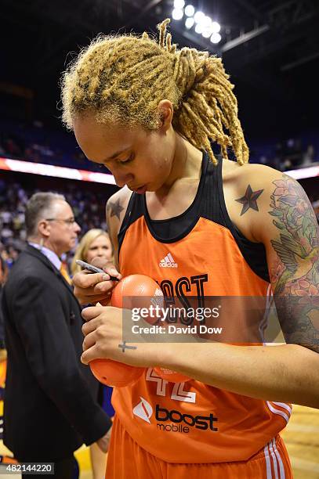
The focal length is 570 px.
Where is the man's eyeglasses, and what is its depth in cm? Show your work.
Pixel: (66, 221)
Edge pixels: (45, 218), (75, 221)
Apparent size = √((75 − 45)² + (221 − 218)²) = 30 px
Real size ≈ 13.4 cm
Depth = focal length × real size ÷ apparent size = 570 × 13.4 ÷ 30 = 254.6 cm
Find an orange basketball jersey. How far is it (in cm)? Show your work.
Pixel: (201, 276)
Edge pixels: (201, 462), (204, 154)
Apparent size = √((204 − 201)² + (462 − 154)²) = 308 px
Real size ≈ 69.0 cm
Depth = focal length × real size ÷ apparent size = 570 × 69.0 ÷ 308 = 127.7 cm
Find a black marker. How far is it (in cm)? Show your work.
Pixel: (94, 269)
Edge pixels: (75, 261), (118, 280)
Apparent size = √((118 − 75)² + (280 − 261)²) = 47 px
Real size ≈ 10.9 cm
Depth = focal length × real size ÷ apparent size = 570 × 10.9 ÷ 47 = 132.2 cm
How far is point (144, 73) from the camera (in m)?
1.280
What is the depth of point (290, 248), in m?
1.185
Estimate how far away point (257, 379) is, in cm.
111.2
